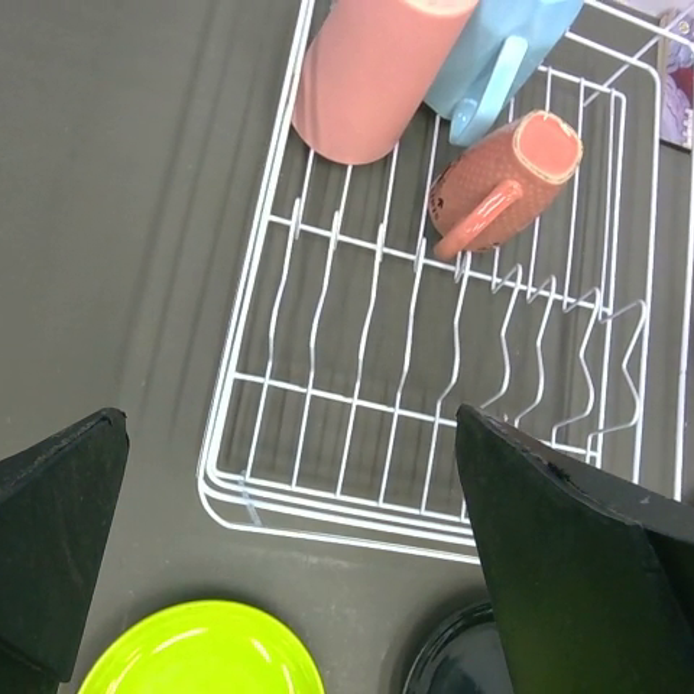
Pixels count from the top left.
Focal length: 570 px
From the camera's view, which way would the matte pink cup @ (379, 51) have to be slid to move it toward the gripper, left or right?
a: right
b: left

b

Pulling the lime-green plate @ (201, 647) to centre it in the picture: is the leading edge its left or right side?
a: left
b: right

b

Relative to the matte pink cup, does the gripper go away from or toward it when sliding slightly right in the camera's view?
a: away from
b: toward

b

